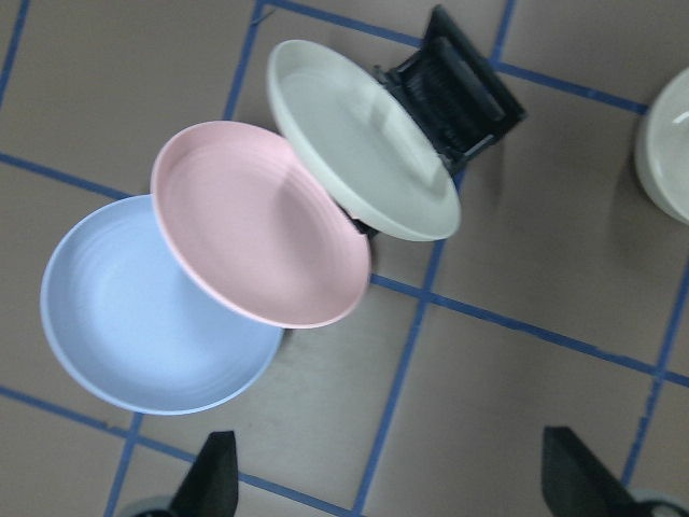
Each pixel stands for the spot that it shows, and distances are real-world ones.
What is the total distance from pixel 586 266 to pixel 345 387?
0.885 ft

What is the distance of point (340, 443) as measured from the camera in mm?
511

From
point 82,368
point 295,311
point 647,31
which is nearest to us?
point 295,311

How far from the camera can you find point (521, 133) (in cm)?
49.6

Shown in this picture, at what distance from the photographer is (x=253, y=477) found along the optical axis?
1.694 ft

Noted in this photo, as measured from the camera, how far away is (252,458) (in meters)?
0.515

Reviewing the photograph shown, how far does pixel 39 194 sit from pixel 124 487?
0.320 m

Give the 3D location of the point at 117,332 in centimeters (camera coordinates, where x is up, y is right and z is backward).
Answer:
(-6.6, -21.1, -45.9)

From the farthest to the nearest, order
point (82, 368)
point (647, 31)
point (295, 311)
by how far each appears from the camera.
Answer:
point (647, 31), point (82, 368), point (295, 311)

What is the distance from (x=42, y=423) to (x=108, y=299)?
0.182 meters

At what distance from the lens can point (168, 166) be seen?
0.394 metres

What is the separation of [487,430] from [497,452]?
2.5 centimetres

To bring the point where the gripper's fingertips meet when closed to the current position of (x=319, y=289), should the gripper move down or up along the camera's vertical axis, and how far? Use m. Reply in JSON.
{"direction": "up", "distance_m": 0.032}

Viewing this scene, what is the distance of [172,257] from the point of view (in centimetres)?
49.0

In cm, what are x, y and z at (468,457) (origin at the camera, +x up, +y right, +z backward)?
(-19.9, 12.3, -50.5)

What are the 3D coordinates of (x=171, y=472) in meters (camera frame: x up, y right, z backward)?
(-0.221, -0.183, -0.520)

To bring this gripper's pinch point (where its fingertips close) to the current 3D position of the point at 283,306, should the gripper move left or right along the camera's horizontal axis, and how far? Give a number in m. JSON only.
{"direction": "left", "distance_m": 0.064}

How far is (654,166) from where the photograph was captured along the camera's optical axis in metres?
0.439

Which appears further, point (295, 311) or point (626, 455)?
point (626, 455)

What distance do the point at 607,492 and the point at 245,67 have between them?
49.7 cm

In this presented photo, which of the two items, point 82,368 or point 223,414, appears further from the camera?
point 223,414

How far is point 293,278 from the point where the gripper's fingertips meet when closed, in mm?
279

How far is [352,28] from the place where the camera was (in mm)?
503

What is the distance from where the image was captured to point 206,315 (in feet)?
1.604

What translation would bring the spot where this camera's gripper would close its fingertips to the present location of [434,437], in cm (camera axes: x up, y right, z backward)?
(-12.2, 7.6, -34.6)

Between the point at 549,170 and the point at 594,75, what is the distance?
103 mm

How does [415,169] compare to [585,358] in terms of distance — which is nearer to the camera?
[415,169]
